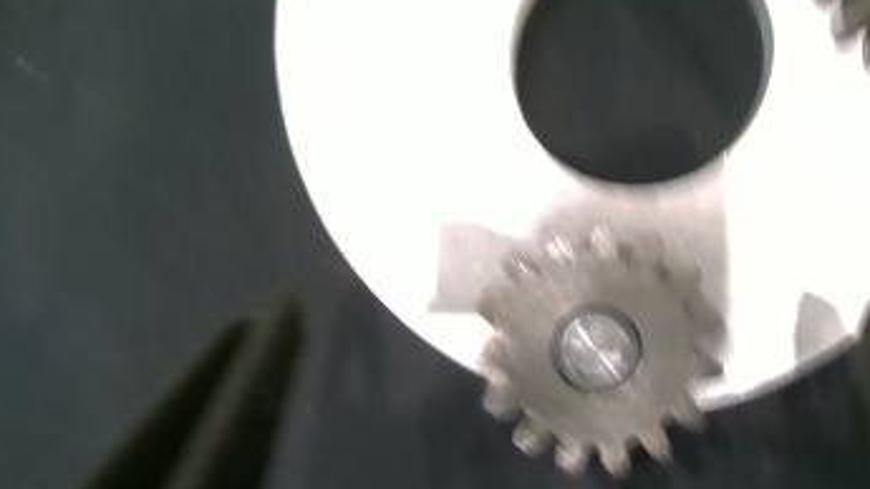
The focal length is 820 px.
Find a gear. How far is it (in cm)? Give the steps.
Location: (598, 308)
Edges: (485, 351), (709, 351)
Apparent size = 709 - 485 = 224 px
Physical size ~ 3.6 cm
Distance = focal length * physical size / apparent size = 820 * 3.6 / 224 = 13.2 cm
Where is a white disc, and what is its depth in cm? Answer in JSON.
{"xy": [810, 220], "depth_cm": 16.0}
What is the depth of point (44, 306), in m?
0.17
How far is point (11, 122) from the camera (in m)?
0.17
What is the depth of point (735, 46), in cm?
16.1
